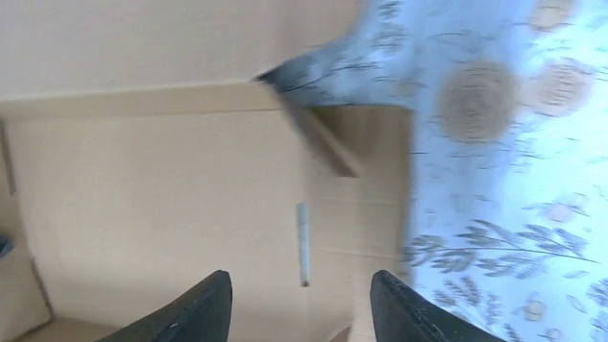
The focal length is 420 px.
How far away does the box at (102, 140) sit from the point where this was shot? approx. 30.8cm
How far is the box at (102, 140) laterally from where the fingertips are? left: 14.9cm
